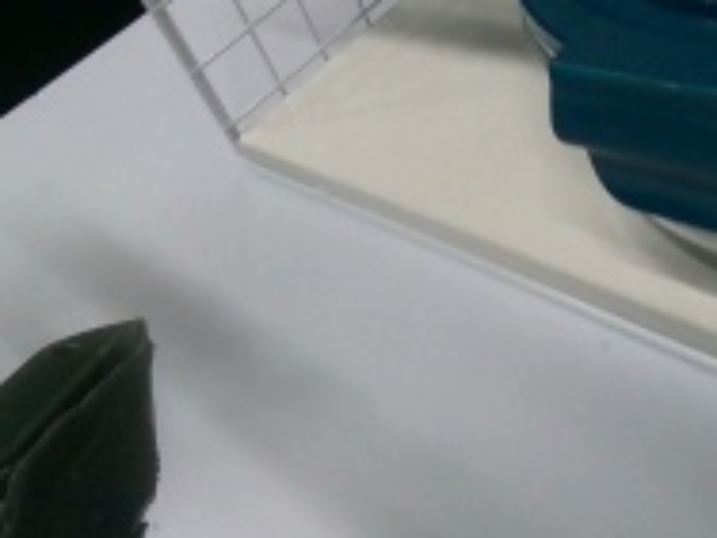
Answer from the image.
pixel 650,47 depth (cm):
15.1
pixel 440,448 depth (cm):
20.8
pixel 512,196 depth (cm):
24.6
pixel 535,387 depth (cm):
21.1
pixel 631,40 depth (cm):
15.4
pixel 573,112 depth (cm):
15.7
